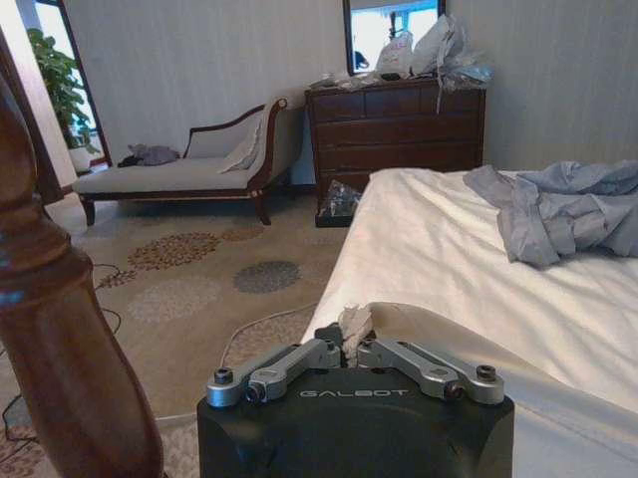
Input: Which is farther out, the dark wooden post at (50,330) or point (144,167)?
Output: Point (144,167).
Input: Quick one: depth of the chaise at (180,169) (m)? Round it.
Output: 2.96 m.
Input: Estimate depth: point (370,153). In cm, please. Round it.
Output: 273 cm.
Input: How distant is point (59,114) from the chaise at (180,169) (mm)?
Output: 2689 mm.
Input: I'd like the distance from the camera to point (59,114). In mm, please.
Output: 4516 mm.
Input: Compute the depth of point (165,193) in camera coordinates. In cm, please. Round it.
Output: 291 cm.
